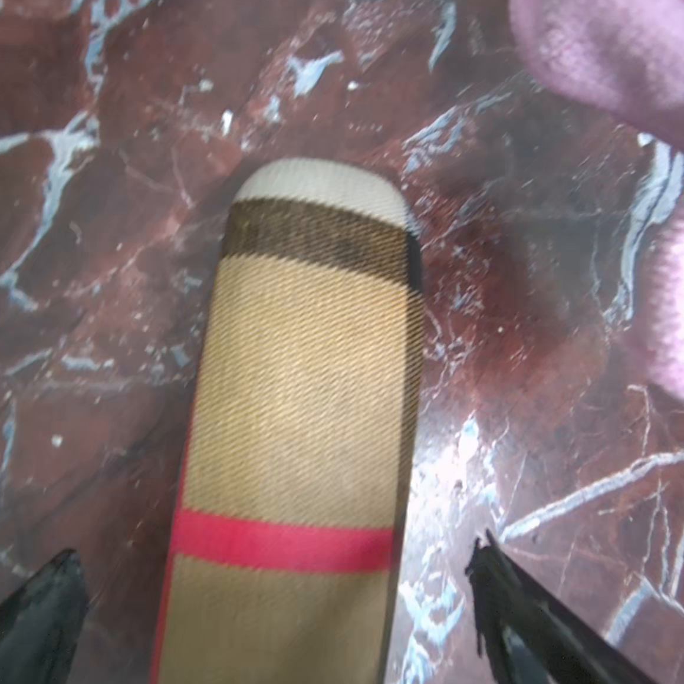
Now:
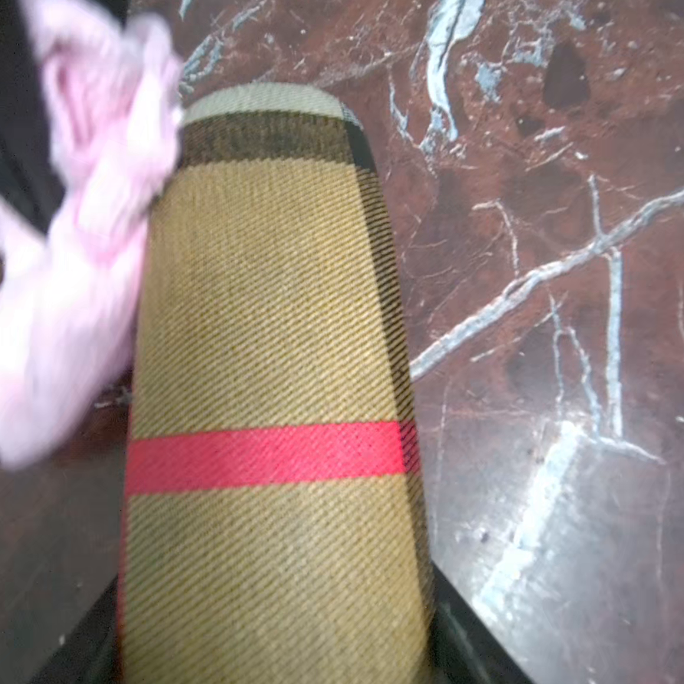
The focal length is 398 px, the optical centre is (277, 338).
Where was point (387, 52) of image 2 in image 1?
[599, 207]
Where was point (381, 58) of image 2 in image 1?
[593, 211]
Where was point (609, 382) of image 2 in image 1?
[677, 556]
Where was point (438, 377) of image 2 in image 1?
[573, 519]
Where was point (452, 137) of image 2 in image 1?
[628, 316]
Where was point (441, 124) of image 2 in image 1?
[623, 301]
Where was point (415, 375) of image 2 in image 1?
[558, 513]
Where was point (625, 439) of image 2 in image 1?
[675, 599]
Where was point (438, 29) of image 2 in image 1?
[641, 204]
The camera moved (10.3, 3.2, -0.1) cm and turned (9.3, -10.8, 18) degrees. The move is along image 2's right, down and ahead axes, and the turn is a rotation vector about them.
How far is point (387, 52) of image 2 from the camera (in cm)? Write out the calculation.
In image 1: (599, 207)
Lens distortion: small, but non-square pixels can throw off triangulation
Depth ~ 15.0 cm
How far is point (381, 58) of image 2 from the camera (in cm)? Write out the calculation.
In image 1: (593, 211)
Lens distortion: small, but non-square pixels can throw off triangulation
Depth ~ 14.9 cm
